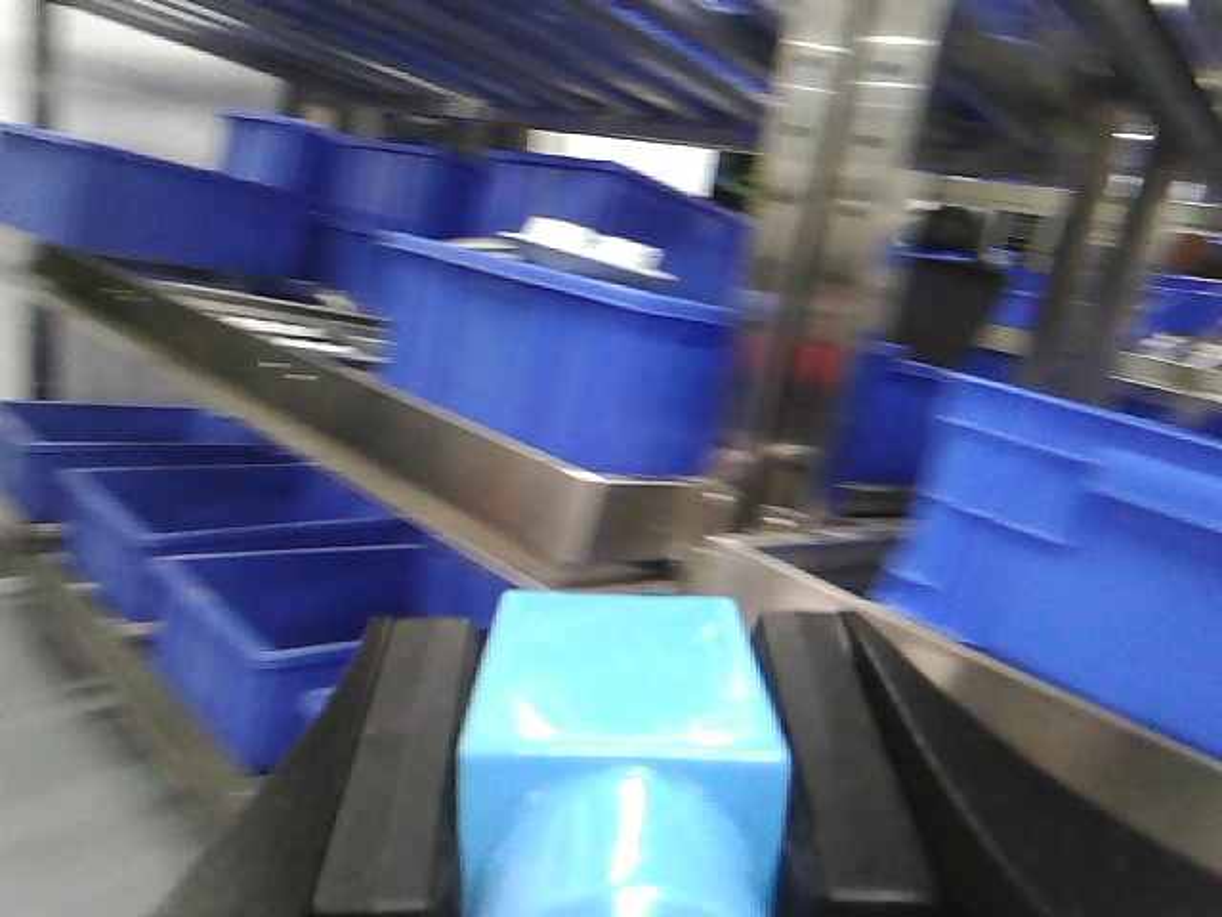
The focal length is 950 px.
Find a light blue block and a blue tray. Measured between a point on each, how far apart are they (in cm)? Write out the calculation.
Light blue block: at (625, 753), depth: about 8.9 cm
Blue tray: at (100, 199), depth: about 132.5 cm
Offset across the image: about 78.8 cm
Depth offset = 132.5 - 8.9 = 123.6 cm
Distance = sqrt(offset across the image^2 + depth offset^2) = sqrt(78.8^2 + 123.6^2) = 146.6 cm
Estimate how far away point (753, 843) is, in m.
0.088
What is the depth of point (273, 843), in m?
0.079
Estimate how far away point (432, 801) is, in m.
0.084
